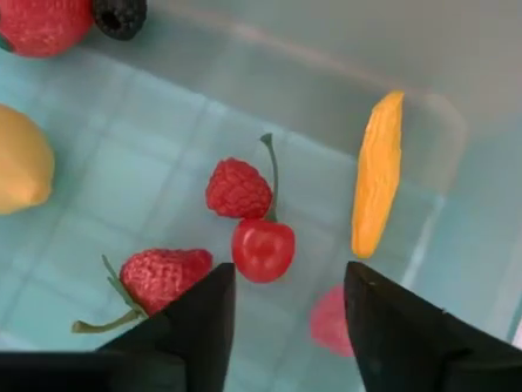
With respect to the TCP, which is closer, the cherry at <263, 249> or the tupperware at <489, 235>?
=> the cherry
